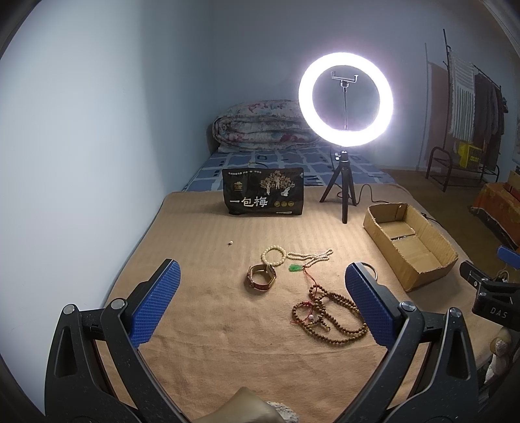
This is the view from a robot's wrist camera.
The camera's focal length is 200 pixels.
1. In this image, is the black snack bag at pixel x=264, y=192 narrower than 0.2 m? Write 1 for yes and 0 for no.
1
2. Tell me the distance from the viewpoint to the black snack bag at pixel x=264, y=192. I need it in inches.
Estimated at 22.8 in.
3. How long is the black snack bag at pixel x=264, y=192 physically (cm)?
I'd put the black snack bag at pixel x=264, y=192 at 23.7 cm.
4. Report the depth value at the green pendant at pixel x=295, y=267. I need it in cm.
The depth is 41.7 cm.
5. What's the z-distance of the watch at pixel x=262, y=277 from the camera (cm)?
Approximately 40.2 cm.
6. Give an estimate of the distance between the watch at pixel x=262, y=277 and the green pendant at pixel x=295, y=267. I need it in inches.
roughly 2.9 in
